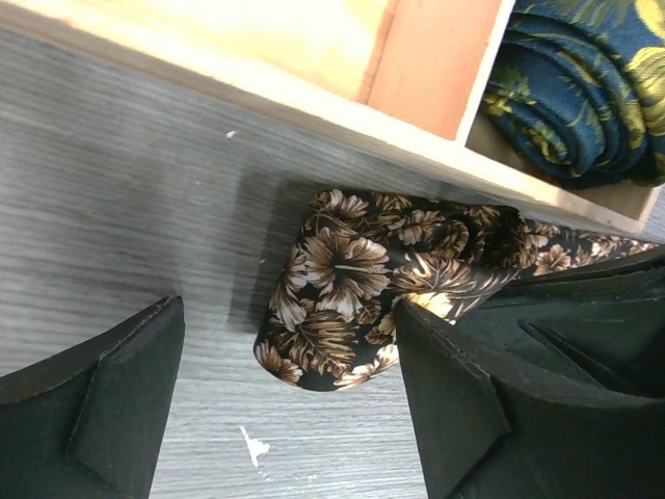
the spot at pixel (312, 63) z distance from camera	142 mm
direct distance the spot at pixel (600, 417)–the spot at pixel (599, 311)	108 mm
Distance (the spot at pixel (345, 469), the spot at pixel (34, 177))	182 mm
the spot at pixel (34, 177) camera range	115 mm
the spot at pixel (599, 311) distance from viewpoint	146 mm
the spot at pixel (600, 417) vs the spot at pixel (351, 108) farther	the spot at pixel (351, 108)
